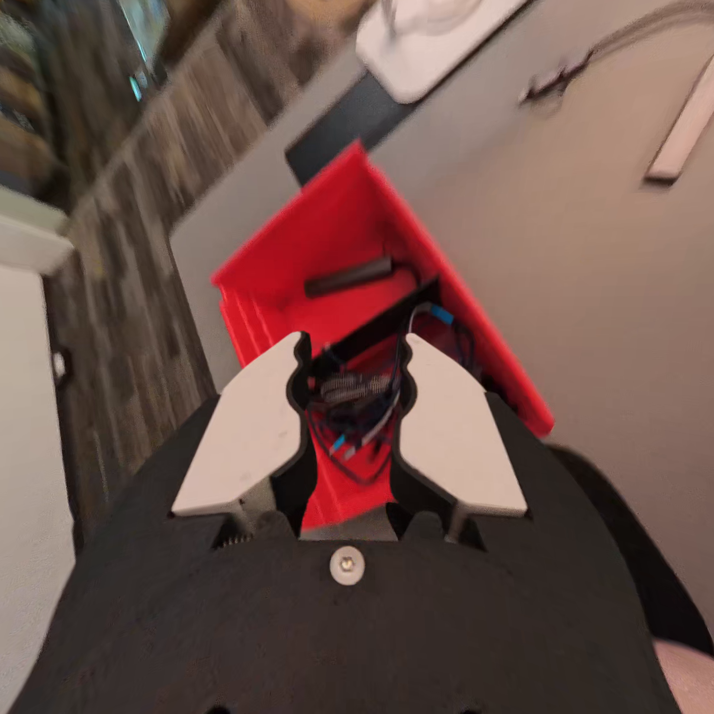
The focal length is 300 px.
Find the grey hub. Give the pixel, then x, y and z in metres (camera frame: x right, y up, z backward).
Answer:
[680, 131], at (0.270, 0.188, -0.250)

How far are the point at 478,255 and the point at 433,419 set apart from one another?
283 millimetres

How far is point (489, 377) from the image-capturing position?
280 millimetres

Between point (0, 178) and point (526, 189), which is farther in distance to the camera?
point (0, 178)

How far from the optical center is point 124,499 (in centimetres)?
6.4

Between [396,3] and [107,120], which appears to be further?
[107,120]

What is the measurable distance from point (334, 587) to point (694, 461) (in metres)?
0.319

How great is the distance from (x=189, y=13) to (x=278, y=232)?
2.708 m

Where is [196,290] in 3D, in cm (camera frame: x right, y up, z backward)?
(-27.1, 11.3, -50.8)

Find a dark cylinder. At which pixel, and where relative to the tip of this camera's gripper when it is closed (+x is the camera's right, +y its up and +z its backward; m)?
(347, 276), offset (-0.011, 0.088, -0.218)

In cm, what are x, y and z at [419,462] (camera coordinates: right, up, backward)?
(1.5, -2.5, -7.1)

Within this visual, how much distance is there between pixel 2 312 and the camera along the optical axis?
216.8 centimetres

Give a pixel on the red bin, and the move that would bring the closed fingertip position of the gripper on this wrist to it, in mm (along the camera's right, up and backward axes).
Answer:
(335, 216), offset (-23, 145, -184)

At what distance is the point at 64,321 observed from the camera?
235.3 centimetres

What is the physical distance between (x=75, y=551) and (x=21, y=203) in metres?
2.617

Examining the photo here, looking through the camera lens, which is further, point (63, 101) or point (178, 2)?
point (63, 101)

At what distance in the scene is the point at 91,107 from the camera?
2622 mm

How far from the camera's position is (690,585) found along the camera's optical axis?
0.222m

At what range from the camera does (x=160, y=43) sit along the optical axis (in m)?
1.935

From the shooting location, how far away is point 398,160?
0.369 meters
